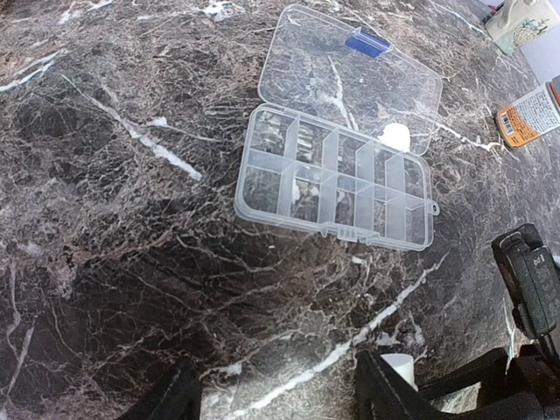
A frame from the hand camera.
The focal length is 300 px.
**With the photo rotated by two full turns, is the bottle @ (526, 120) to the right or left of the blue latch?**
Right.

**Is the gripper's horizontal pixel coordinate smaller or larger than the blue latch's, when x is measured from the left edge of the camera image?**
Smaller.

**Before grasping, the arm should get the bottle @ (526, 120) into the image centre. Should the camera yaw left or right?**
Right.

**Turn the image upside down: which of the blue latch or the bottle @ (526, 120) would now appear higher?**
The bottle.

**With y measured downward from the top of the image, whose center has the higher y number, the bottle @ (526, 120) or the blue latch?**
The bottle.

